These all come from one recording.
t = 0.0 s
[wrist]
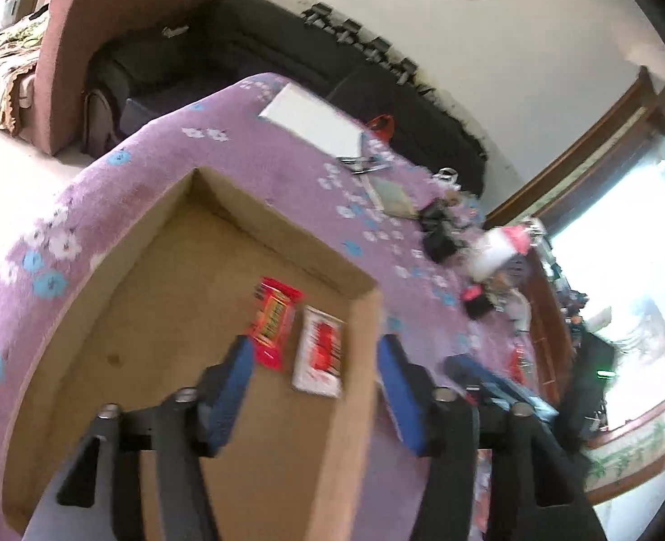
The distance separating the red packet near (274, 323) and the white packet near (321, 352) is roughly forty-seven millimetres.
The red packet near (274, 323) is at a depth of two hundred four millimetres.
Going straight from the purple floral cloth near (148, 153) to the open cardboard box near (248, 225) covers one hundred thirty millimetres.
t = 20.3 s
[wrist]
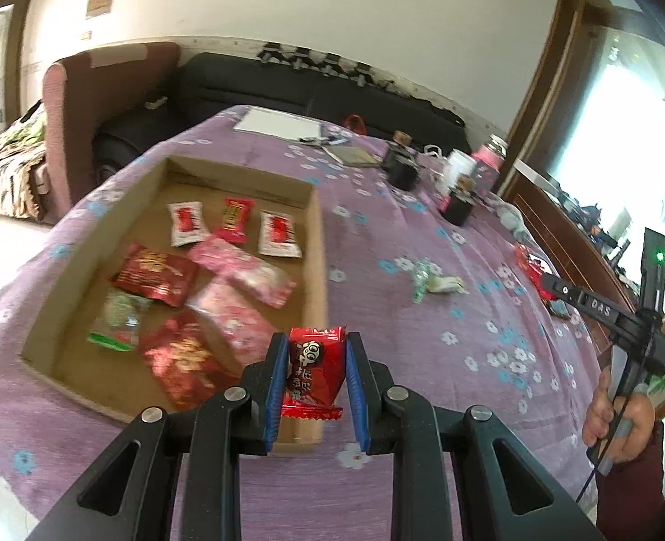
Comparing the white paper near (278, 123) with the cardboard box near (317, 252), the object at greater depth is the white paper.
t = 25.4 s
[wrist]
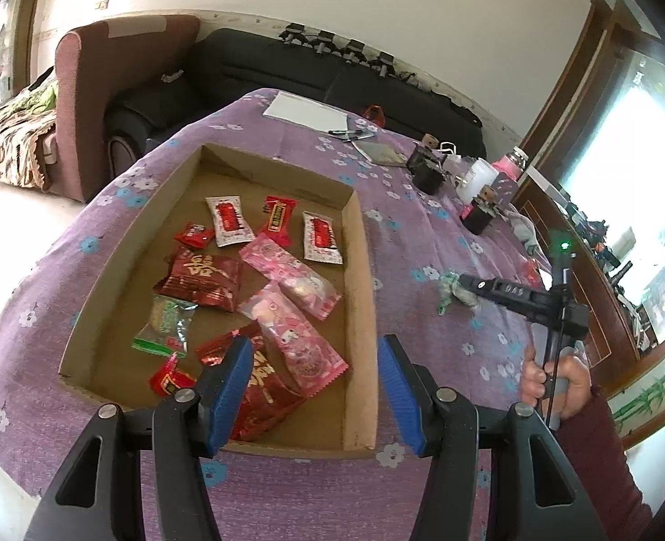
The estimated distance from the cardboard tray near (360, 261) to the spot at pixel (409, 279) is ninety-two millimetres.
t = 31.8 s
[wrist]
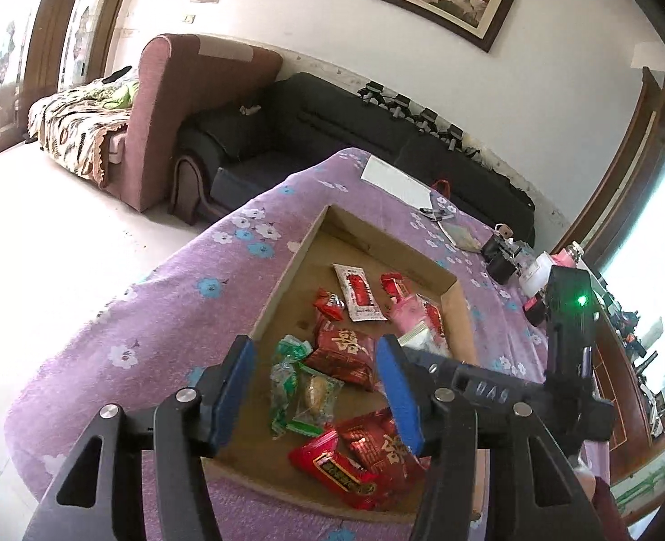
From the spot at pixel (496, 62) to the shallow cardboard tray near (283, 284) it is one thousand nine hundred fifty millimetres.
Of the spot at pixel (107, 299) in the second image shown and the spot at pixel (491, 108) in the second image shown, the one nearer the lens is the spot at pixel (107, 299) in the second image shown.
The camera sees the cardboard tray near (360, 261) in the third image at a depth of two hundred seventy-seven millimetres.
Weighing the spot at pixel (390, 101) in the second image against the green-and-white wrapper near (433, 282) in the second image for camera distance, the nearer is the green-and-white wrapper near (433, 282) in the second image.
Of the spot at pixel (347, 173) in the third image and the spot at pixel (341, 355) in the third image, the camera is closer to the spot at pixel (341, 355) in the third image.
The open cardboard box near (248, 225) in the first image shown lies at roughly two hundred thirty-nine millimetres from the camera.
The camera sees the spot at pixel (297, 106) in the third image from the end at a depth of one thousand three hundred forty-one millimetres.
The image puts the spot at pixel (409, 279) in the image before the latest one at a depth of three hundred thirty-five millimetres.
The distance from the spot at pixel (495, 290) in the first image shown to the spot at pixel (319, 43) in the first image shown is one thousand three hundred thirty-four millimetres.
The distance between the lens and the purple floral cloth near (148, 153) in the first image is two hundred ten millimetres.
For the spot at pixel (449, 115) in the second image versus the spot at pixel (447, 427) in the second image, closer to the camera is the spot at pixel (447, 427) in the second image.
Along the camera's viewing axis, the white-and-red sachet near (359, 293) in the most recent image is two hundred seventy-six millimetres out.
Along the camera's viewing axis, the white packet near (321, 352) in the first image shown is two hundred twenty-one millimetres out.
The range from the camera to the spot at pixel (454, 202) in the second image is four hundred eighty millimetres.
